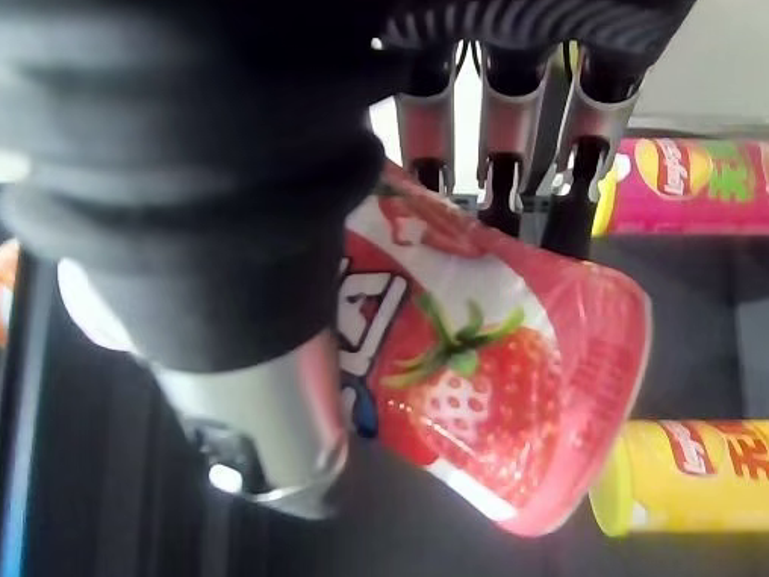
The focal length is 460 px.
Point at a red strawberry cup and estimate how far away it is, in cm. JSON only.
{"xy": [492, 350], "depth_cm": 9.1}
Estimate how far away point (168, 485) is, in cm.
25.9
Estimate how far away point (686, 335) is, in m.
0.453
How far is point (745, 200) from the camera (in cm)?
28.6
